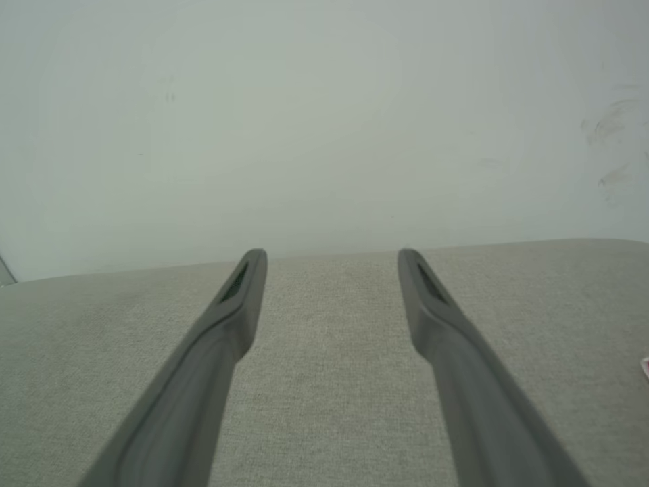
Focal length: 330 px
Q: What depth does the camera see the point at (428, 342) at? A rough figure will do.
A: Roughly 3 in from the viewpoint.
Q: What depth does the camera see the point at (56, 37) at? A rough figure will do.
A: Roughly 23 in from the viewpoint.
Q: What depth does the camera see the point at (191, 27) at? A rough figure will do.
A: Roughly 22 in from the viewpoint.
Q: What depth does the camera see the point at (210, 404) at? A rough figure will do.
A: Roughly 3 in from the viewpoint.
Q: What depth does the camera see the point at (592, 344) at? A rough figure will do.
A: Roughly 10 in from the viewpoint.
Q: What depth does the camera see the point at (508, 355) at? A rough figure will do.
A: Roughly 10 in from the viewpoint.
